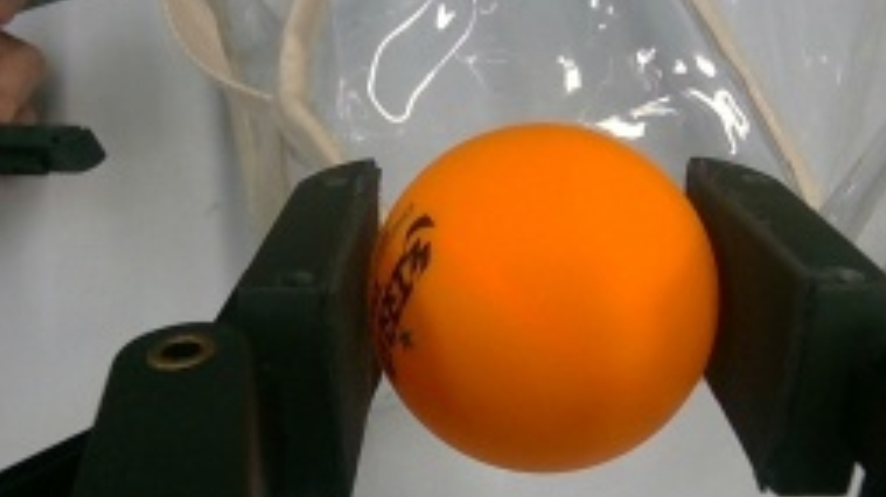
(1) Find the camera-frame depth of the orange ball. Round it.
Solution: 3 in
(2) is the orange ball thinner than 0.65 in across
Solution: no
